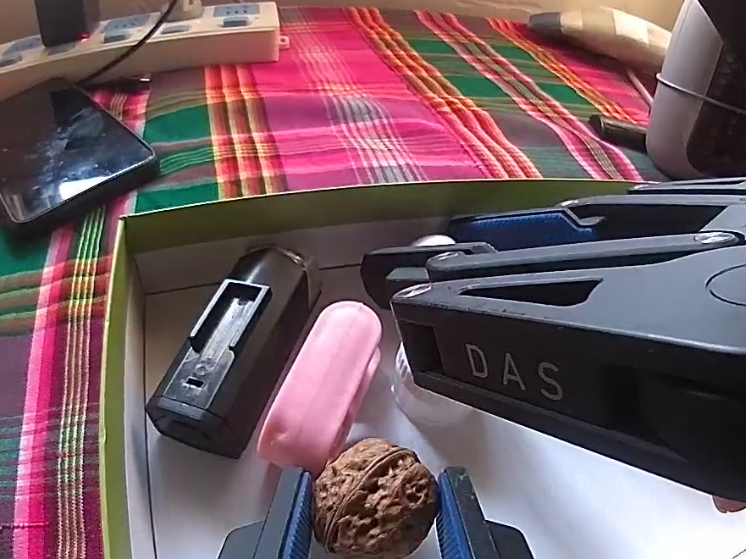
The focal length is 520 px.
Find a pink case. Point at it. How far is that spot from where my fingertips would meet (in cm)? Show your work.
Where the fingertips would meet: pixel (371, 486), depth: about 13.1 cm
Pink case: pixel (310, 418), depth: about 12.3 cm
Ahead = object depth - fingertip depth = 12.3 - 13.1 = -0.8 cm
Right of the fingertips: about -1.5 cm
Down from the fingertips: about -1.8 cm
Distance = sqrt(ahead^2 + right^2 + down^2) = sqrt((-0.8)^2 + (-1.5)^2 + (-1.8)^2) = 2.5 cm
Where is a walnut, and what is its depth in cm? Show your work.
Pixel: (375, 495)
Edge pixels: (328, 550), (419, 459)
Apparent size = sqrt((419 - 328)^2 + (550 - 459)^2) = 129 px
True size: about 2.9 cm
Distance from the camera = focal length * true size / apparent size = 520 * 2.9 / 129 = 11.7 cm
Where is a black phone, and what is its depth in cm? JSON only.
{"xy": [56, 155], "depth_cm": 20.8}
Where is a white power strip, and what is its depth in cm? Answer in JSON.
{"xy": [229, 32], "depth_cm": 28.4}
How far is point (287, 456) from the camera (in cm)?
12.3
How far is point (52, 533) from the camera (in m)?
0.12
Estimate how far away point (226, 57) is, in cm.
29.5
